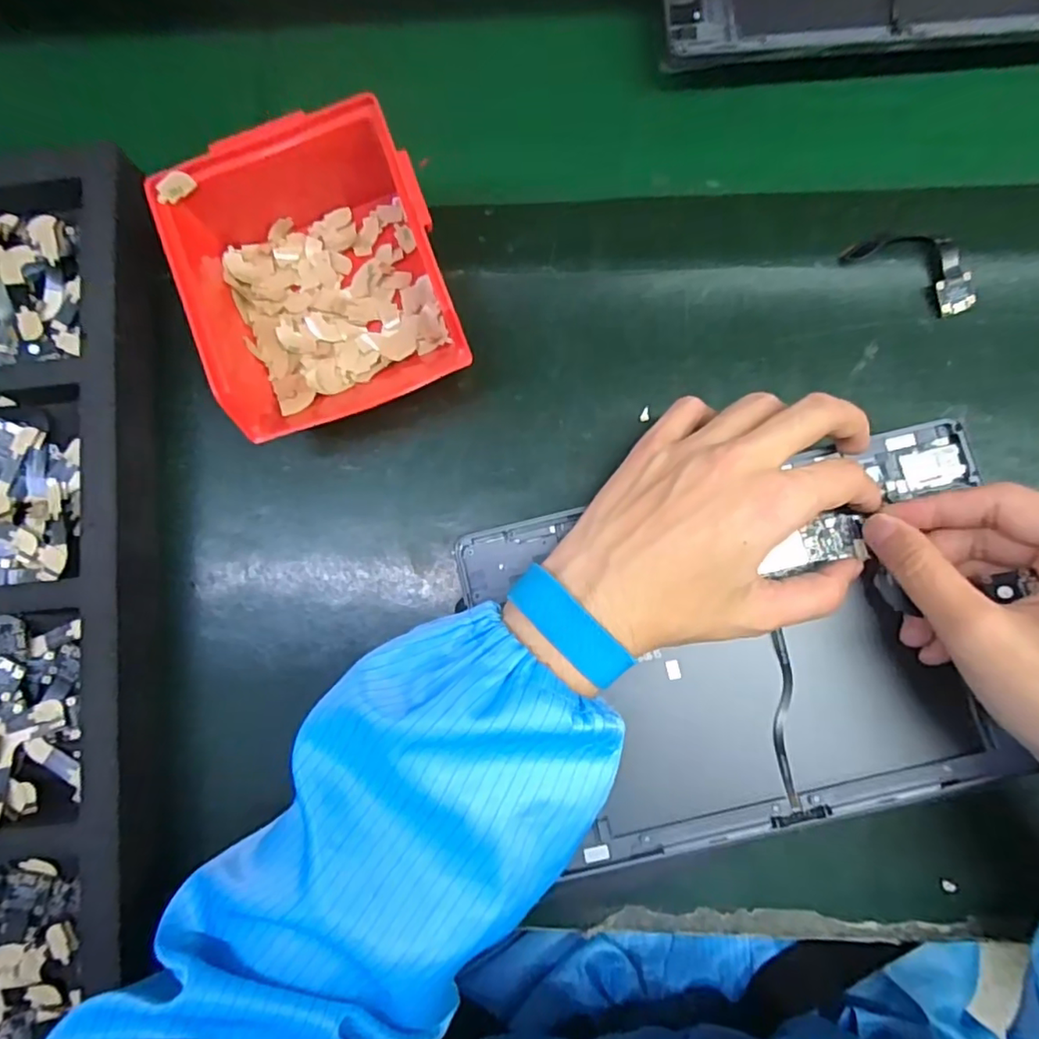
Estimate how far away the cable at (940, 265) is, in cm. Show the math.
Opposite edges: (855, 243), (972, 308)
True size ≈ 7.4 cm
Apparent size = √((972 - 855)² + (308 - 243)²) = 134 px
Focal length ≈ 590 px
Depth = focal length × true size / apparent size = 590 × 7.4 / 134 = 32.6 cm
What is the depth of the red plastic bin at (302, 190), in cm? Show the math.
Opposite edges: (260, 125), (357, 414)
True size ≈ 15.8 cm
Apparent size = √((357 - 260)² + (414 - 125)²) = 305 px
Depth = focal length × true size / apparent size = 590 × 15.8 / 305 = 30.6 cm
